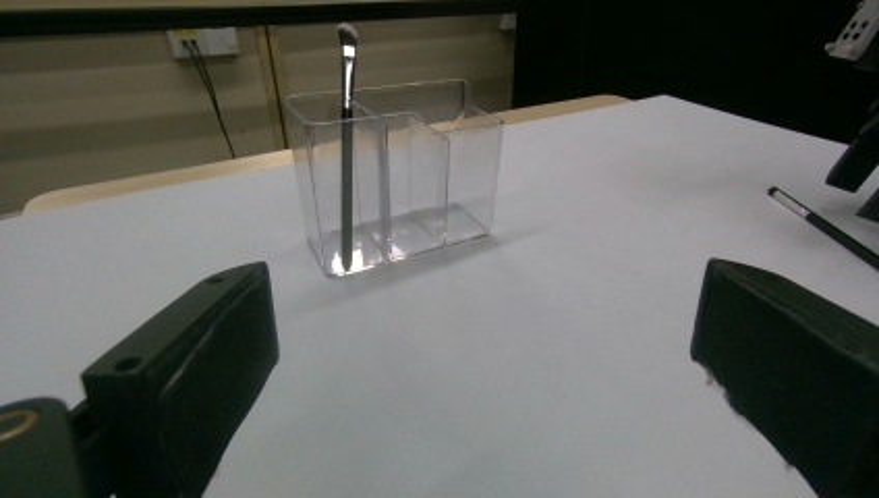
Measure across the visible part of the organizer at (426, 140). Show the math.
True size ≈ 11.3 cm
Opposite edges: (390, 88), (406, 255)
Size in the image = √((406 − 390)² + (255 − 88)²) = 168 px
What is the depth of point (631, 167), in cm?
45.5
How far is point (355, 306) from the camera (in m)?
0.270
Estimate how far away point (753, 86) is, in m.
1.039
